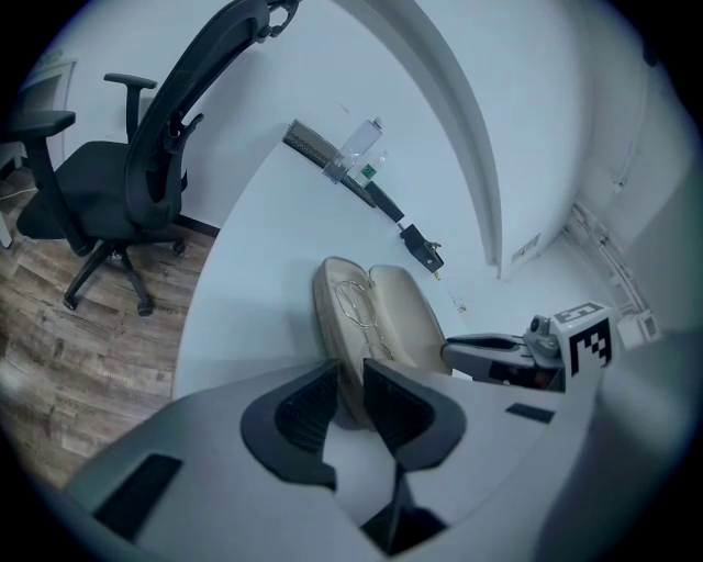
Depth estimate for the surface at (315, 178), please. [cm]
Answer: 37.8 centimetres
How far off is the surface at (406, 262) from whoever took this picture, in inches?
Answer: 20.7 inches
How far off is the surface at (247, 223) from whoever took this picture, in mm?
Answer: 143 millimetres
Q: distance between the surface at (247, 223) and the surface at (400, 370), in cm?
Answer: 17.9 centimetres
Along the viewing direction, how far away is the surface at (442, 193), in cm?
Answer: 97.4 centimetres
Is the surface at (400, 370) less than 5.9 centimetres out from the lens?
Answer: no
